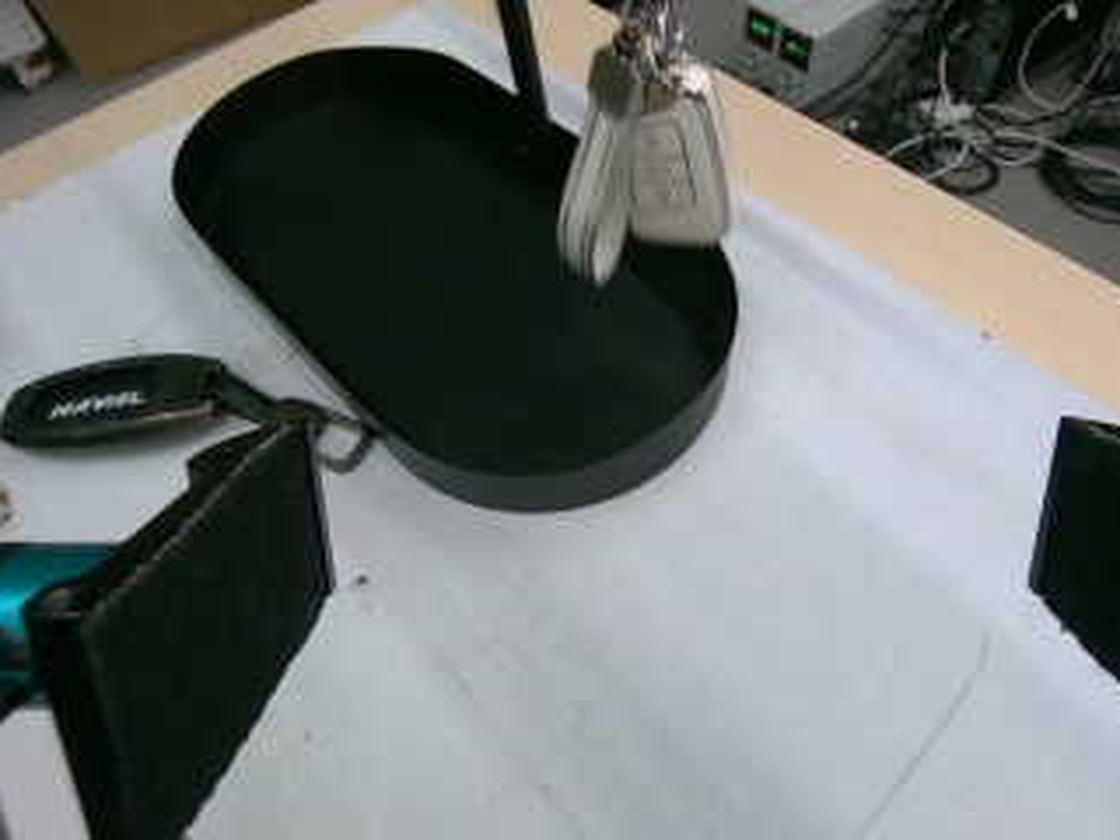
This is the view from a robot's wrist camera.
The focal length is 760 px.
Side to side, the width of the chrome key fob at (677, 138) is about one inch.
